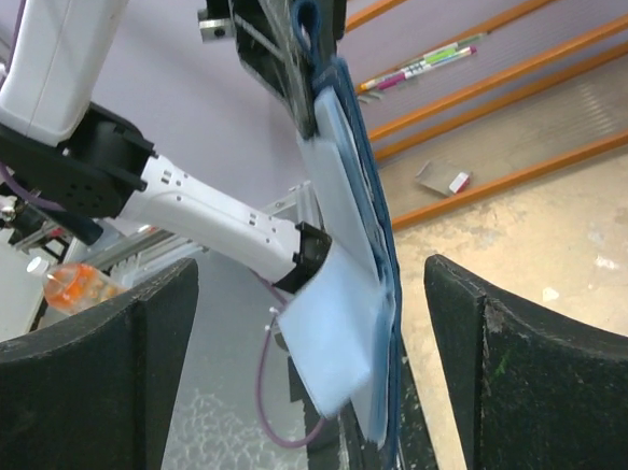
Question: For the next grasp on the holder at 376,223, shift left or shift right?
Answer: right

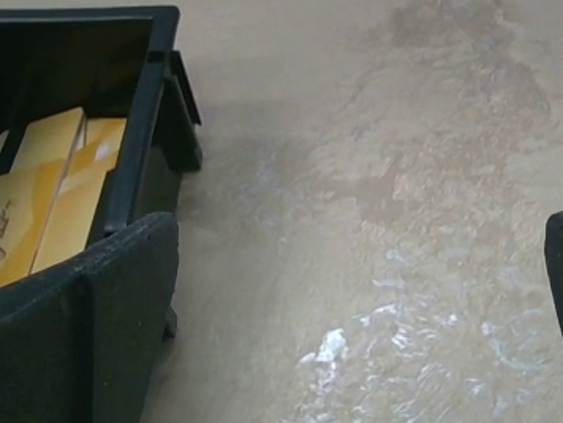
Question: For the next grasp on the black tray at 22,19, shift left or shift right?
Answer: left

